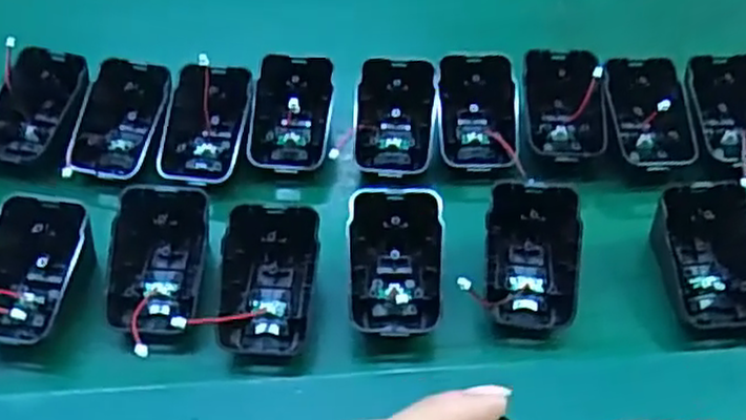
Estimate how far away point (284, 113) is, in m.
0.439
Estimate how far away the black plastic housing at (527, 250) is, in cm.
38.3
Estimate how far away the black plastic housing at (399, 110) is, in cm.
44.8
